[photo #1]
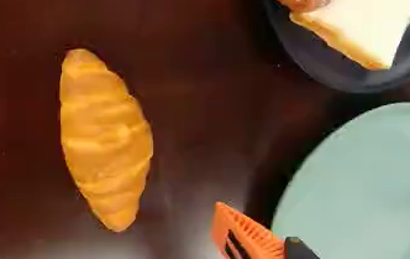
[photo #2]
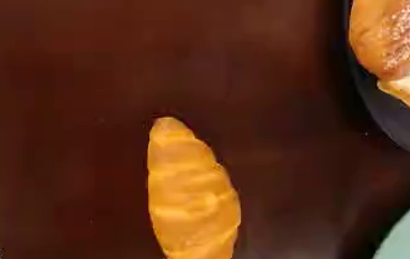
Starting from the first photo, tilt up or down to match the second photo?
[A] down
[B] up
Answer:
[B]
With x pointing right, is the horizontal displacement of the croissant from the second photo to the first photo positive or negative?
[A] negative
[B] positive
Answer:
[A]
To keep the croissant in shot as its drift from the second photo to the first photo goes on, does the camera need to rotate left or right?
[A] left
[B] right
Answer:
[A]
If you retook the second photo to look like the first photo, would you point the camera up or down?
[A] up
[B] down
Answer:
[B]
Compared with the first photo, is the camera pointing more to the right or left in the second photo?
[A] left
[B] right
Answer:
[A]
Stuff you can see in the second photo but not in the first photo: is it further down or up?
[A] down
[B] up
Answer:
[B]
